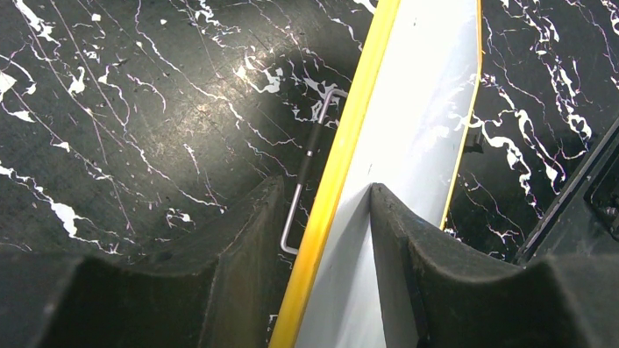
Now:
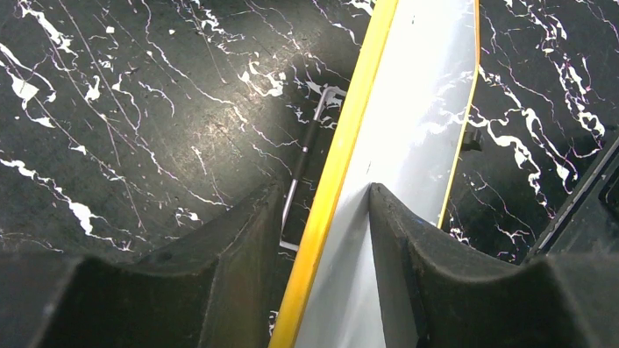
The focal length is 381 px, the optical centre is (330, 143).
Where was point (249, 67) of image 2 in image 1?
[245, 61]
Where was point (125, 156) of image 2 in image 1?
[113, 154]
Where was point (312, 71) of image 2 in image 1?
[310, 67]
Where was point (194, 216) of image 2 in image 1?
[186, 218]
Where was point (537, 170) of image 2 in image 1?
[527, 171]
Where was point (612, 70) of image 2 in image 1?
[600, 74]
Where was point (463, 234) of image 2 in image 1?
[456, 234]
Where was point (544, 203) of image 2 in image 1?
[534, 204]
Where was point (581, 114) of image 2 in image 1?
[570, 116]
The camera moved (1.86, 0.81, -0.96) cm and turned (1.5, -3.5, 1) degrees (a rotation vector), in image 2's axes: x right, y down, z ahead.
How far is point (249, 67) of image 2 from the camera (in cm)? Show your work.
Match in image 1: (245, 61)
Lens distortion: small
Without the rotation = (245, 61) rotated by (-1.5, 3.5, -1) degrees = (268, 74)
Parallax in x = 268 - 249 = 19 px
Pixels from centre = 268 - 330 = -62 px
Depth = (focal length * move right - pixels from centre * move ahead) / parallax = (381 * 1.86 - (-62) * (-0.96)) / 19 = (708.66 - 59.52) / 19 = 649.14 / 19 = 34.2 cm
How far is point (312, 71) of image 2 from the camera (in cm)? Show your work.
Match in image 1: (310, 67)
Lens distortion: small
Without the rotation = (310, 67) rotated by (-1.5, 3.5, -1) degrees = (332, 78)
Parallax in x = 332 - 312 = 20 px
Pixels from centre = 332 - 330 = 2 px
Depth = (focal length * move right - pixels from centre * move ahead) / parallax = (381 * 1.86 - 2 * (-0.96)) / 20 = (708.66 - (-1.92)) / 20 = 710.58 / 20 = 35.5 cm
